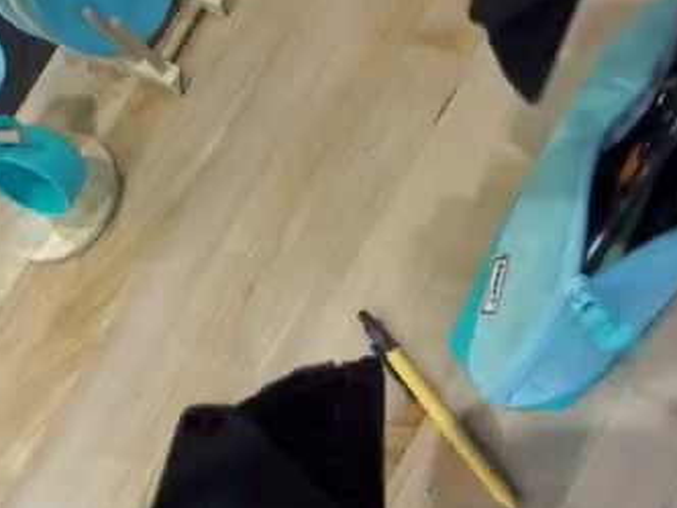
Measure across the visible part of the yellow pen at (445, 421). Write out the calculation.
Real size ~ 14.7 cm
Opposite edges: (359, 313), (514, 507)
Size in pixels = sqrt((514 - 359)**2 + (507 - 313)**2) = 248 px
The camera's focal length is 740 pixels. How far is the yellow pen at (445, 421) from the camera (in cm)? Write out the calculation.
Depth = focal length * real size / size in pixels = 740 * 14.7 / 248 = 43.9 cm
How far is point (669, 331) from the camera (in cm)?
41.5
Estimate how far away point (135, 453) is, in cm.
48.9
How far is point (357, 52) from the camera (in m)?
0.51
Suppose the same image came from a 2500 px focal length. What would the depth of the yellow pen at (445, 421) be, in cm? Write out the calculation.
Depth = focal length * real size / size in pixels = 2500 * 14.7 / 248 = 148.2 cm
